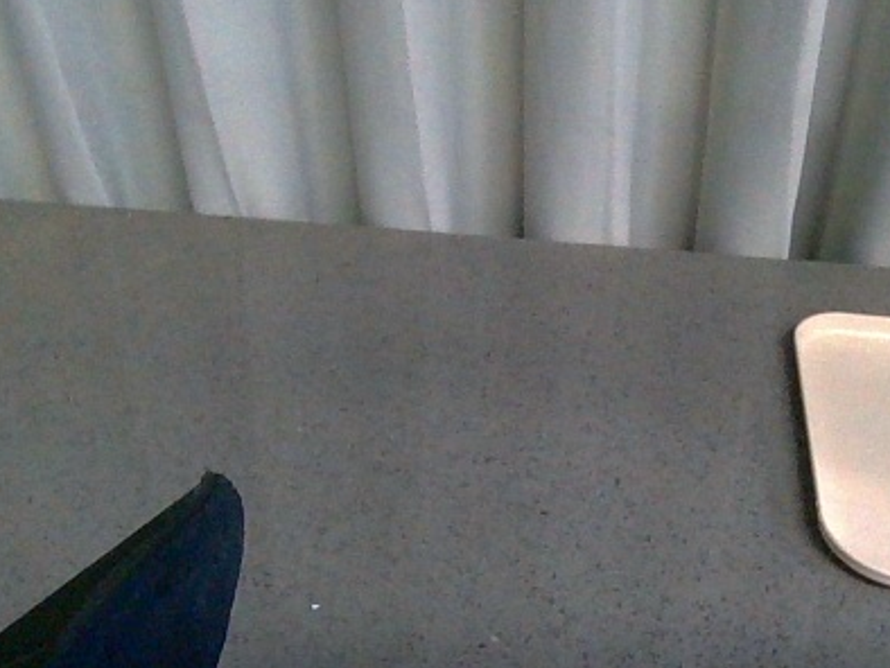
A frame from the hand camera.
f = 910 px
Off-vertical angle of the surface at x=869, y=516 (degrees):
89
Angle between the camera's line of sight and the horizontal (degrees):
31
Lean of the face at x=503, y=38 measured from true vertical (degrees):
6
